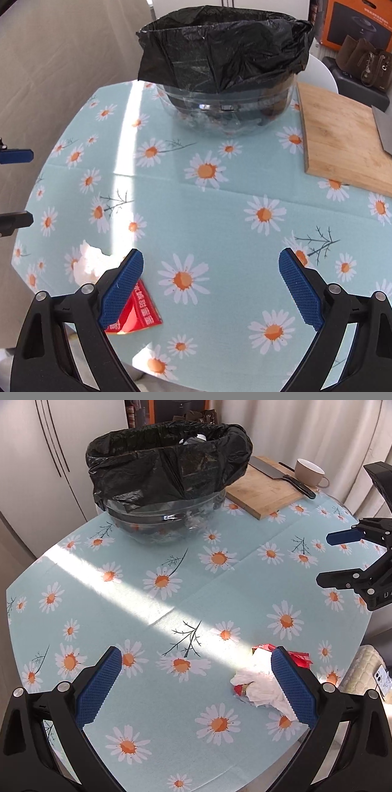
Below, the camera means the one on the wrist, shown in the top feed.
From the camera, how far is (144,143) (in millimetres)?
318

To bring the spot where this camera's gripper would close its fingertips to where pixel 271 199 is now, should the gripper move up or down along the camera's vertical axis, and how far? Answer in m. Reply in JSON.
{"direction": "up", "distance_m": 0.035}

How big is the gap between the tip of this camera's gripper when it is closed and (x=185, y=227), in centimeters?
11.4

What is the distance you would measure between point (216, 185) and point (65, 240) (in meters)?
0.28

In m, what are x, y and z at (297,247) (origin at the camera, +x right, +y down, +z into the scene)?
(0.127, 0.065, 0.202)

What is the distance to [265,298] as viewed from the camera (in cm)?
18.5

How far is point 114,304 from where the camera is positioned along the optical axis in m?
0.07

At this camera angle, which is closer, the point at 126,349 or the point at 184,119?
the point at 126,349

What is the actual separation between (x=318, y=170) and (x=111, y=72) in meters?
0.99

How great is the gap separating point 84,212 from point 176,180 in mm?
173

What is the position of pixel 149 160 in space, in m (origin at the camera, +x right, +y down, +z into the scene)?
(-0.077, -0.059, 0.298)

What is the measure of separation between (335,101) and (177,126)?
34.5 cm

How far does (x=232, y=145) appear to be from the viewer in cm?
28.2

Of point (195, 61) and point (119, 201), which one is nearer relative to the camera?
point (195, 61)

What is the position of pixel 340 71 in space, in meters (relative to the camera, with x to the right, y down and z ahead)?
(0.666, -0.604, 0.521)

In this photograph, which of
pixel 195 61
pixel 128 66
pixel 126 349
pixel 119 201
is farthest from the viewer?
pixel 128 66

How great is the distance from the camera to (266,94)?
0.20 metres

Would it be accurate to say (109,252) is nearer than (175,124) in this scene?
Yes

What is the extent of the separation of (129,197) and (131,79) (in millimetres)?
959

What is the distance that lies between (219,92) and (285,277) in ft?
0.62

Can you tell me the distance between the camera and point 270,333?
164mm

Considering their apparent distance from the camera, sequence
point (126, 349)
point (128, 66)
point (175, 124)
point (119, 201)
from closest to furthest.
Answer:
1. point (126, 349)
2. point (119, 201)
3. point (175, 124)
4. point (128, 66)

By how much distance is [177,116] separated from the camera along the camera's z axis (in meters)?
0.29

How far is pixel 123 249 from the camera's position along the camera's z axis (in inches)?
9.48

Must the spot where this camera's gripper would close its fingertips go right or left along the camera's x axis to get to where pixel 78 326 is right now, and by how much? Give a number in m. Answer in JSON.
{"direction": "left", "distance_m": 0.056}

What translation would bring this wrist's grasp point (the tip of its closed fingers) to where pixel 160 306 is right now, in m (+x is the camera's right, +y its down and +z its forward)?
(-0.056, 0.098, 0.073)

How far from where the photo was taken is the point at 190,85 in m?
0.19
